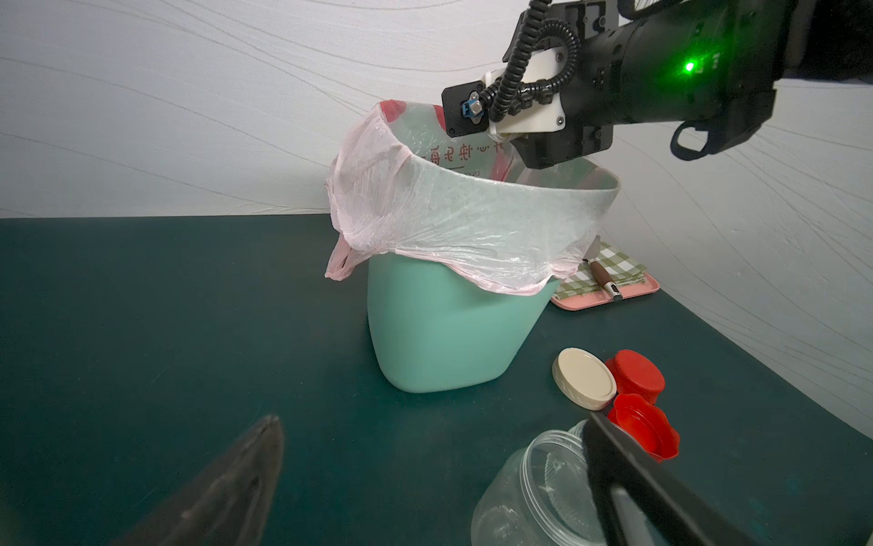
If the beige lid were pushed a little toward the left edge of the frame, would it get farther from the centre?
no
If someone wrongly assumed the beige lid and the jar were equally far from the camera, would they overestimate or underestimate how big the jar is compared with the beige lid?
overestimate
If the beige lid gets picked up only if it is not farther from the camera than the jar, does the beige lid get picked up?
no
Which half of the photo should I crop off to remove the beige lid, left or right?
right
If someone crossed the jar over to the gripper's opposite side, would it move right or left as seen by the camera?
left
